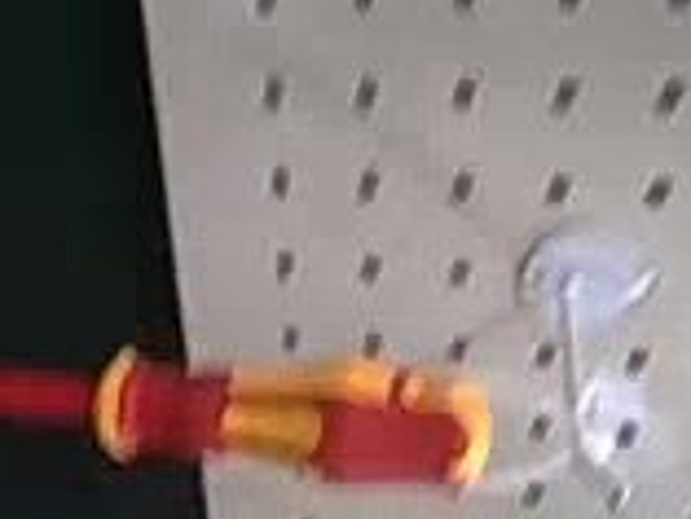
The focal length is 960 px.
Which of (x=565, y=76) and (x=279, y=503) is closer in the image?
(x=565, y=76)

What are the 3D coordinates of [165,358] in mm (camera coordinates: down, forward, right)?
(39, 366, -70)

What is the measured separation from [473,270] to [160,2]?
0.128 metres

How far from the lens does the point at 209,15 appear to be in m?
0.290

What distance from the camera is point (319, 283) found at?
32.2 centimetres

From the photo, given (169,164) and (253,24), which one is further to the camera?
(169,164)

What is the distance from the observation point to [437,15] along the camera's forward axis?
279mm

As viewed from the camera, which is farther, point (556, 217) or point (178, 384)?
point (556, 217)

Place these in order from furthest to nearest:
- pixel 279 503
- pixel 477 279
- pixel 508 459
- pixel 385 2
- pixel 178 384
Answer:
pixel 279 503 > pixel 508 459 > pixel 477 279 > pixel 385 2 > pixel 178 384

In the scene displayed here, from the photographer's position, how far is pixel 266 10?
287 mm

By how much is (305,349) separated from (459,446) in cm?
11.5

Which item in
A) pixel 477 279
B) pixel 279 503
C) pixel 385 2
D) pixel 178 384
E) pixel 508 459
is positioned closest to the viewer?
pixel 178 384

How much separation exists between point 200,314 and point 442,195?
96 millimetres

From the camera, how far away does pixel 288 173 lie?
0.307 metres

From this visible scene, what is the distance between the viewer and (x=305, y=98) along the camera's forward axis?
0.970 ft

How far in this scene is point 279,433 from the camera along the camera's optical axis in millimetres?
232

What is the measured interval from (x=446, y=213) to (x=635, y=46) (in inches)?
2.87

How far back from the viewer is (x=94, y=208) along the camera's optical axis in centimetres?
34.3

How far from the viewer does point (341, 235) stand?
313 millimetres

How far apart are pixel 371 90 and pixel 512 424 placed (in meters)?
0.126

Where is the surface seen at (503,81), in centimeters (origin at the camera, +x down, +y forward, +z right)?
(-5.1, 28.3, 4.5)

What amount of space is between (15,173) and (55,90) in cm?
3.7

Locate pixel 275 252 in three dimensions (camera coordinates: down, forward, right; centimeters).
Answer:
(-0.2, 32.0, -2.4)
